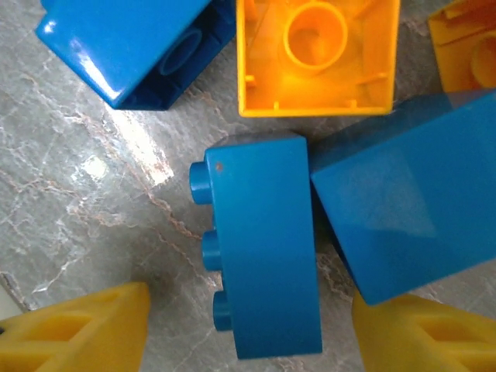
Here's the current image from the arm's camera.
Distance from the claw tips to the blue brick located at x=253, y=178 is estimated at 51 mm.
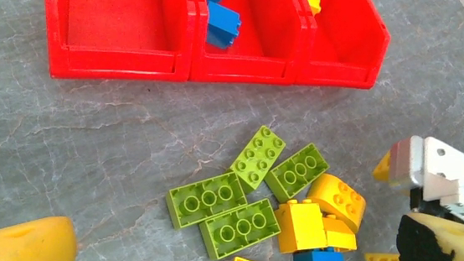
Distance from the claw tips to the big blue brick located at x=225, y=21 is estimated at 302 mm.
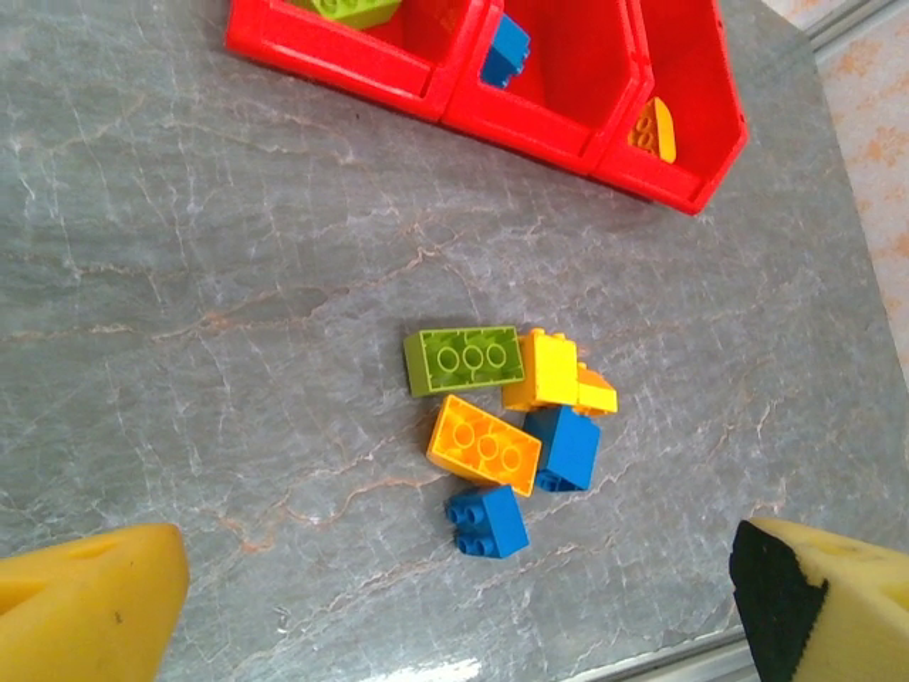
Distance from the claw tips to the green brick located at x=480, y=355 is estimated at 214 mm.
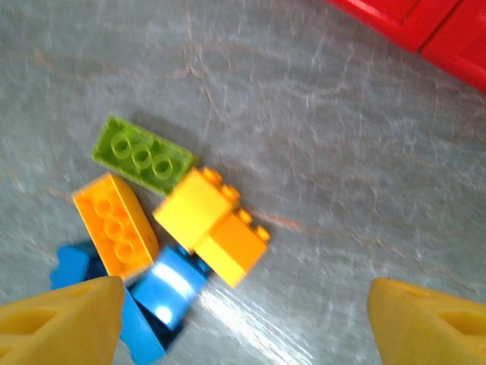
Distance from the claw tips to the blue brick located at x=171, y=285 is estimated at 97 mm.
